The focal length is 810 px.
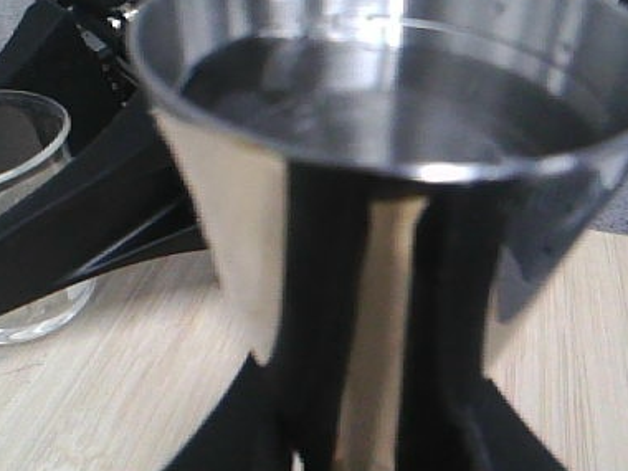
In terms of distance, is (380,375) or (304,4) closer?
(380,375)

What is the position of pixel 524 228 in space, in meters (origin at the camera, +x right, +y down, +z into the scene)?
(0.017, -0.001, 0.064)

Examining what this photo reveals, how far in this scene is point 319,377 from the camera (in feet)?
0.260

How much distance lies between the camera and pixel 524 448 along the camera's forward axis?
8.2cm

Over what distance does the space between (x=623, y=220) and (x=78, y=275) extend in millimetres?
241

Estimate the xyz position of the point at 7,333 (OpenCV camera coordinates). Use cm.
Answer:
(-9.2, 2.9, 25.6)

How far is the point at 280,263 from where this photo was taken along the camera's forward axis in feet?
0.228

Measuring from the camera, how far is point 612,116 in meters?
0.090

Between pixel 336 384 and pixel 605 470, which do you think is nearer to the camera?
pixel 336 384

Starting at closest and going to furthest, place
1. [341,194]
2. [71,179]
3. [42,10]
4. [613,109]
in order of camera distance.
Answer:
[341,194], [613,109], [71,179], [42,10]

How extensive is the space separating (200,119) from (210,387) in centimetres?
18.9

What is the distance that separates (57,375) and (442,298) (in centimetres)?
19.9

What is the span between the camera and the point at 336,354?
7.6 cm

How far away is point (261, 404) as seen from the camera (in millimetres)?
90

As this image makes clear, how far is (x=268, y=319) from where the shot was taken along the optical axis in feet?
0.253

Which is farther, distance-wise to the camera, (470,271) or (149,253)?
(149,253)

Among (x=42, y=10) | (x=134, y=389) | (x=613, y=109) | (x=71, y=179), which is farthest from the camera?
(x=42, y=10)

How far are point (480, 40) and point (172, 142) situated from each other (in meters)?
0.049

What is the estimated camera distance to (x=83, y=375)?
24.6 centimetres

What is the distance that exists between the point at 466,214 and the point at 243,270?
2.3 cm

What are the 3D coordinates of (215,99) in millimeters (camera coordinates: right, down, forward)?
(-11, -16, 94)

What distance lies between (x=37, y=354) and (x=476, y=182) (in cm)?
21.8

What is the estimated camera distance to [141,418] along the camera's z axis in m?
0.234
